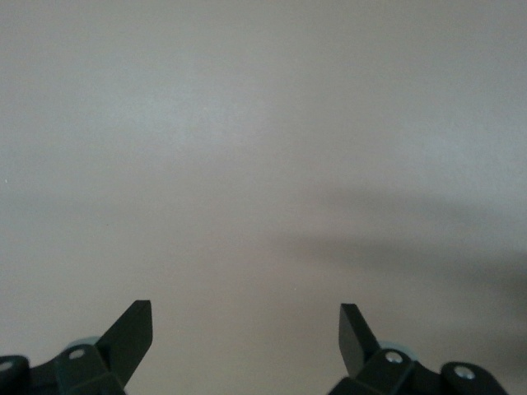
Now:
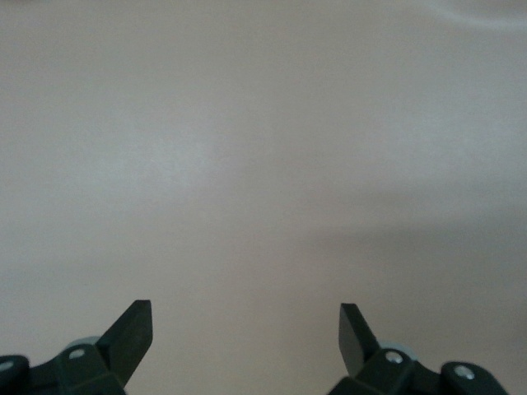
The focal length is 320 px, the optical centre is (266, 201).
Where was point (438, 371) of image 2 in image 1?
on the gripper
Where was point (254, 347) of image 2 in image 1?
[273, 327]
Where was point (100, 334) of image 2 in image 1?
[118, 279]
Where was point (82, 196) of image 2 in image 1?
[127, 131]
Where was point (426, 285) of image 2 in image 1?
[467, 304]
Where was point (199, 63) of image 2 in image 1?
[285, 11]
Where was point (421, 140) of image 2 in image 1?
[506, 150]
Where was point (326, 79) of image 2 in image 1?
[421, 60]
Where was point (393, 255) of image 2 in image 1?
[441, 266]
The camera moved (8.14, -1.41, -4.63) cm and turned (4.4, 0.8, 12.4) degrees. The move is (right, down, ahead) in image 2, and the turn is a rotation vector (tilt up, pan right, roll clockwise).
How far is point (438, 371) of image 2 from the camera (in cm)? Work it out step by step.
Match in image 1: it moves with the camera, so can't triangulate
Estimated depth ≈ 59.3 cm
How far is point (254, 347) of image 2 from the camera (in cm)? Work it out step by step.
Match in image 1: (273, 327)
Lens distortion: small
Corrected for the turn = (273, 327) rotated by (-4.4, -0.8, -12.4) degrees = (299, 352)
Parallax in x = 299 - 254 = 45 px
Pixels from centre = 299 - 266 = 33 px
Depth = (focal length · move right - pixels from centre · move ahead) / parallax = (320 · 8.14 - 33 · (-4.63)) / 45 = (2604.8 - (-152.79)) / 45 = 2757.59 / 45 = 61.3 cm
